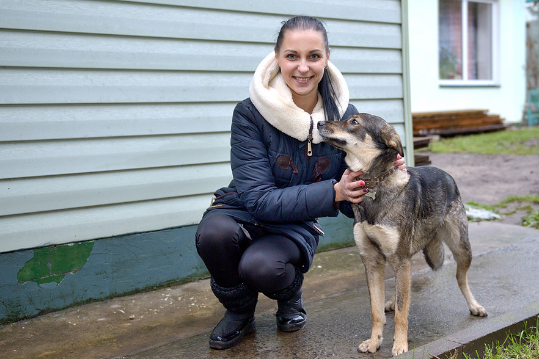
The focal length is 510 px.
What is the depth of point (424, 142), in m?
7.383
